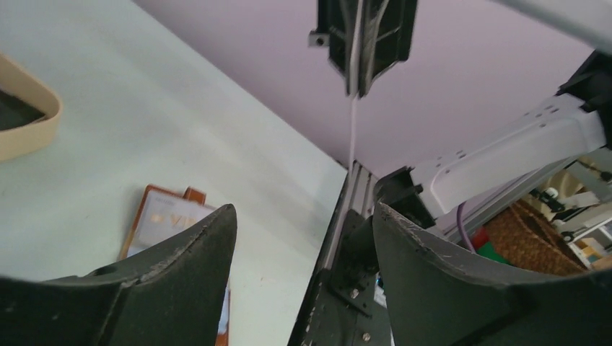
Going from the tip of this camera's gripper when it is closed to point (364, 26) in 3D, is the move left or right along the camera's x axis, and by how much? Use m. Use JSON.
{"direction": "right", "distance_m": 0.034}

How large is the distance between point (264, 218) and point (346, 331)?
0.575ft

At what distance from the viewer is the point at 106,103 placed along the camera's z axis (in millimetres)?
399

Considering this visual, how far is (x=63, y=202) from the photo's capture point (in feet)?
0.920

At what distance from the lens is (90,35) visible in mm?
481

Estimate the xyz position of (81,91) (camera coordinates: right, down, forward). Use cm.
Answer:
(-28.6, -10.5, 38.8)

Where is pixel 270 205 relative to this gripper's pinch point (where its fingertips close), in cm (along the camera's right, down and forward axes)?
(-5.2, 2.8, 30.5)

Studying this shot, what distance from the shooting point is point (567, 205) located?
109.5 cm

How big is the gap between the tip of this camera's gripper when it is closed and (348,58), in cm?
8.9

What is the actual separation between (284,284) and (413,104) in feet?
1.602

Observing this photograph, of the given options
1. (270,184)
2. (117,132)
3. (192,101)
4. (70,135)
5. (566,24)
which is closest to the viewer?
(566,24)

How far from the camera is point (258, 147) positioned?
1.783 ft

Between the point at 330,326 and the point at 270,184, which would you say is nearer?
the point at 330,326

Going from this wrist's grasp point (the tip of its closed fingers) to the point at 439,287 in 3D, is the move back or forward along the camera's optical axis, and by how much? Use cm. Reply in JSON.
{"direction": "back", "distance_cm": 7.6}

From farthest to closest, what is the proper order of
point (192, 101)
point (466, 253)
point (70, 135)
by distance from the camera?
point (192, 101)
point (70, 135)
point (466, 253)

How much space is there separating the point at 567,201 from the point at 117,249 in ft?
4.483

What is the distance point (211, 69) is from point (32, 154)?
0.417m

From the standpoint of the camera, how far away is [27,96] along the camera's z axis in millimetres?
309

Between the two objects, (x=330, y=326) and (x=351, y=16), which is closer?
(x=351, y=16)

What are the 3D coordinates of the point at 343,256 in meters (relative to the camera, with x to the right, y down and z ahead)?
(0.053, 0.119, 0.449)

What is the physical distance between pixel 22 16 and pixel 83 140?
0.799 ft

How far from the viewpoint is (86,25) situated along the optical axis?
49.4 cm

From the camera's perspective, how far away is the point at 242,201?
1.384 ft

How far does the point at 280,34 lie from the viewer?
26.48 inches

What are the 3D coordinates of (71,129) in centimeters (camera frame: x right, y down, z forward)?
(-26.1, -5.0, 33.9)

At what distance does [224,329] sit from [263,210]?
17.8 cm

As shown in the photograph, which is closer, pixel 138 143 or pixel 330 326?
pixel 330 326
